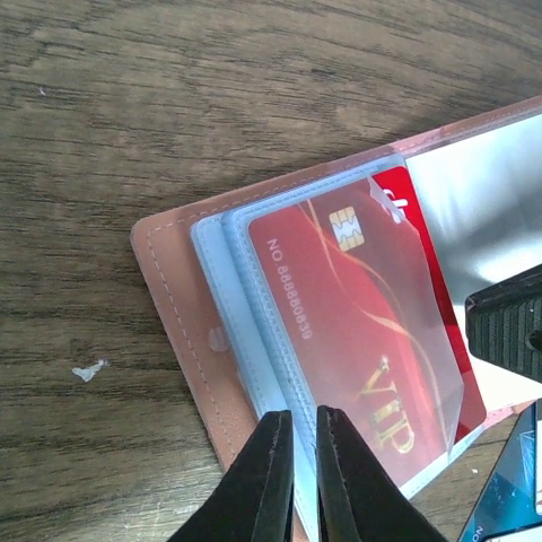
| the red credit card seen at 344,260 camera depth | 11.9 cm |
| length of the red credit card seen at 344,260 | 8.4 cm |
